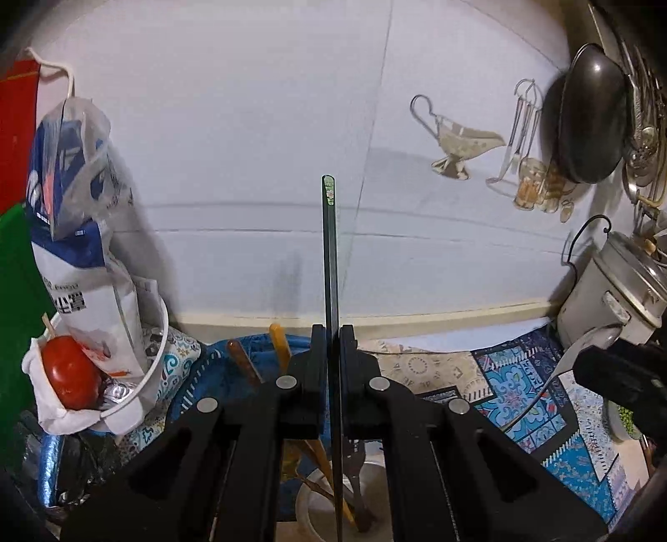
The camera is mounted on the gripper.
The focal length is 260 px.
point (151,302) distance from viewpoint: 22.6 centimetres
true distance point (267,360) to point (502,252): 37.8 centimetres
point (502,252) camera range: 33.1 centimetres
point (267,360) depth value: 32.3 centimetres
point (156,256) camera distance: 25.2 centimetres
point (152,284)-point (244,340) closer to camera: point (152,284)
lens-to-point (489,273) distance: 35.2 centimetres
